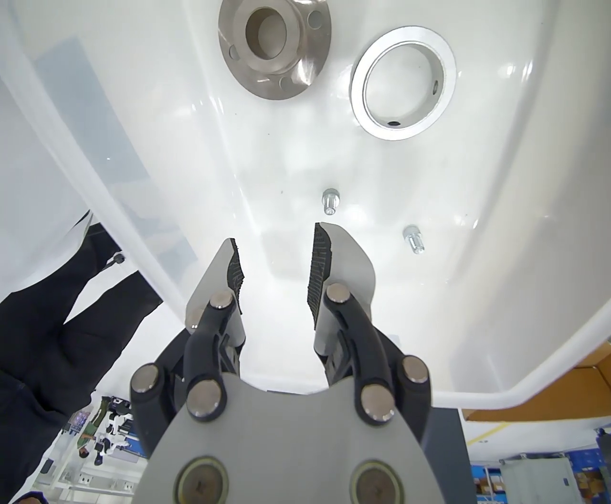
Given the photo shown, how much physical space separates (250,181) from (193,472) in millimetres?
157

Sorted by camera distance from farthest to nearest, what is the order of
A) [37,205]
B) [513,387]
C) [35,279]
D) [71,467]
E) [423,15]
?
[71,467] > [35,279] > [37,205] > [513,387] > [423,15]

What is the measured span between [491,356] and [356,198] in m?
0.147

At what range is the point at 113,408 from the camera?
17.568 ft

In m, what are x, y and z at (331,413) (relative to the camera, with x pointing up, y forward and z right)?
(-0.043, 0.057, 0.010)

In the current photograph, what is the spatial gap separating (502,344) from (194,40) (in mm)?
268

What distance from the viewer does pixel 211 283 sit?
96 mm

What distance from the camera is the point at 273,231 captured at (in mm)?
199

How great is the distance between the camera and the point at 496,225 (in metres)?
0.156

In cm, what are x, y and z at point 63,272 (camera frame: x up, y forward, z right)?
(-8.1, 66.6, -68.7)

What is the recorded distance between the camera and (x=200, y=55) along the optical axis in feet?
0.409

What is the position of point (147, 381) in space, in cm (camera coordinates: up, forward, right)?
(-4.0, 6.6, -4.3)

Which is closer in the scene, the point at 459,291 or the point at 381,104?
the point at 381,104

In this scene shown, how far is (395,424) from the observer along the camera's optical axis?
0.055 metres

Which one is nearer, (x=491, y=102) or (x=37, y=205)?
(x=491, y=102)

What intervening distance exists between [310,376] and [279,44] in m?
0.203

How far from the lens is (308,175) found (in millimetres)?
160

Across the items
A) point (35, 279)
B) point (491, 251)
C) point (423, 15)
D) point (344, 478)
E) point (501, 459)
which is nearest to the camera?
point (344, 478)

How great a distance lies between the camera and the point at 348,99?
4.92 inches

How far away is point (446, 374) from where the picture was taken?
6.16 inches

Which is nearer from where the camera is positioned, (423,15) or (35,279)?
(423,15)

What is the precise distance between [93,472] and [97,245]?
7.205 meters

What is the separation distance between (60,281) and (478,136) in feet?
3.116
